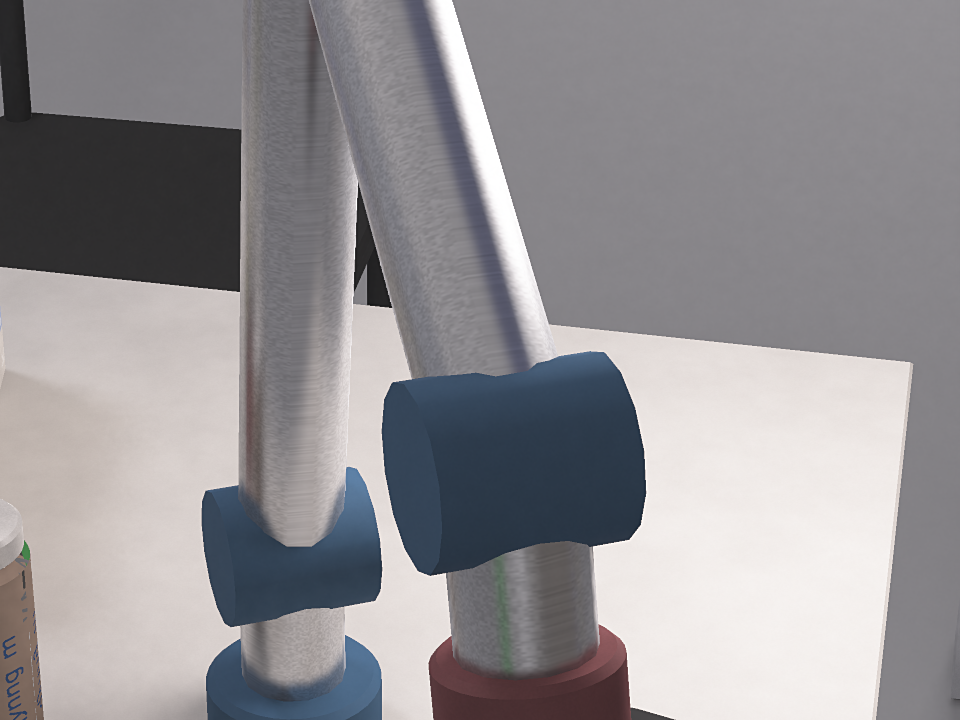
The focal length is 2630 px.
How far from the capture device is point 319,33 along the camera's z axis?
97.1 cm

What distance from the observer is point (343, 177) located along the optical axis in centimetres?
112.6

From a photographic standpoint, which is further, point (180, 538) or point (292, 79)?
point (180, 538)

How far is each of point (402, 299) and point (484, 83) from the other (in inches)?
121.26

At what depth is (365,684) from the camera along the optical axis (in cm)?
130.1

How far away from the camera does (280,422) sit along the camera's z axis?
3.926ft

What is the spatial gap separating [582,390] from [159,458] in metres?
0.710

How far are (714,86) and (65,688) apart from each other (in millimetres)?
2740

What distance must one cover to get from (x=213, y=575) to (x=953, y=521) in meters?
1.758

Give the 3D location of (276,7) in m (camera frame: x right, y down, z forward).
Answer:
(-0.083, -0.143, 1.068)

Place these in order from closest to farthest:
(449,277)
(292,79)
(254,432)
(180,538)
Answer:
(449,277), (292,79), (254,432), (180,538)

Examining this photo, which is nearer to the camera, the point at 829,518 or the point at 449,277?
the point at 449,277

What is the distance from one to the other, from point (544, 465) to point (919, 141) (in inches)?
118.91

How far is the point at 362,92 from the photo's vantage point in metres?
0.941

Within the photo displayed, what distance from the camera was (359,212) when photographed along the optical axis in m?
2.523

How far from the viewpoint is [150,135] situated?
2.672 meters

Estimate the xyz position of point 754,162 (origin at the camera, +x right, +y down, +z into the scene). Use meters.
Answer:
(0.390, -0.281, 3.733)

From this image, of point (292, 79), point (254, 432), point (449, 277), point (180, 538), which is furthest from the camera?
point (180, 538)

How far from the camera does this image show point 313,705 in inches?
50.62

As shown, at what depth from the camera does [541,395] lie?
87.7 cm

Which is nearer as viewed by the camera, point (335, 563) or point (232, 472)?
point (335, 563)

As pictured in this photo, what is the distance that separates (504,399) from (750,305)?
2.502 m

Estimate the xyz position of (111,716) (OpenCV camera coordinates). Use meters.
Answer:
(-0.187, 0.181, 1.333)
